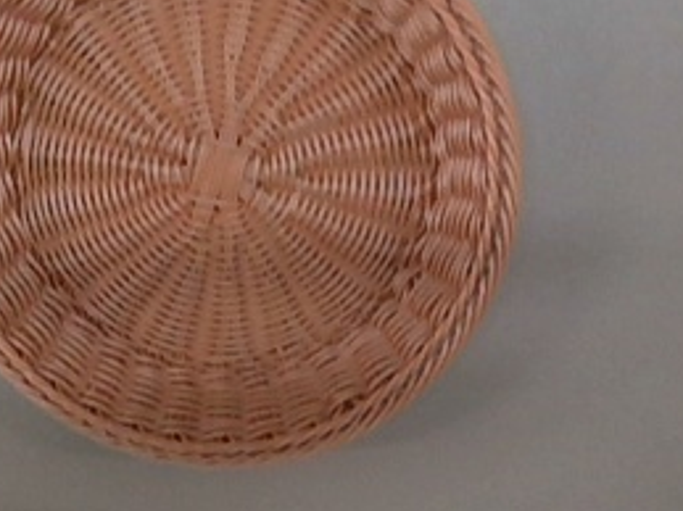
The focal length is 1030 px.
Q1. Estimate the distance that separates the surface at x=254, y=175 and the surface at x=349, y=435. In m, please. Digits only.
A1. 0.14

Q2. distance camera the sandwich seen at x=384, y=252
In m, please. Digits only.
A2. no sandwich in view

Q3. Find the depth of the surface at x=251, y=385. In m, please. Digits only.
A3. 0.55

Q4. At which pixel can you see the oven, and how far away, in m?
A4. not in frame

